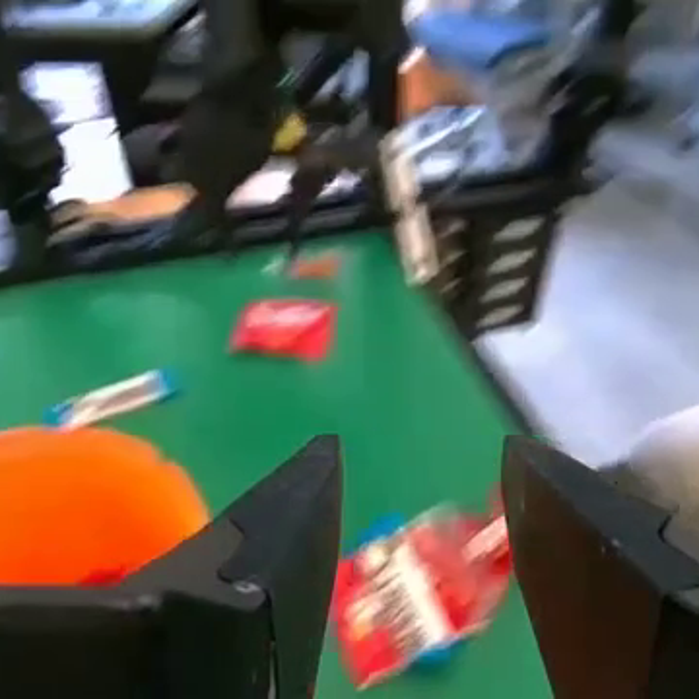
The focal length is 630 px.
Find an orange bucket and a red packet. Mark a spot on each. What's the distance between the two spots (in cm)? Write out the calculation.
Orange bucket: pixel (33, 505), depth ≈ 31.5 cm
Red packet: pixel (284, 327), depth ≈ 56.7 cm
Difference across the image ≈ 14.4 cm
Depth difference = 56.7 − 31.5 = 25.2 cm
Total distance = √(difference across the image² + depth difference²) = √(14.4² + 25.2²) = 29.0 cm
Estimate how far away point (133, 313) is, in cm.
59.1
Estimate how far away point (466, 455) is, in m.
0.465
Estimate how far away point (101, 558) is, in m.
0.347
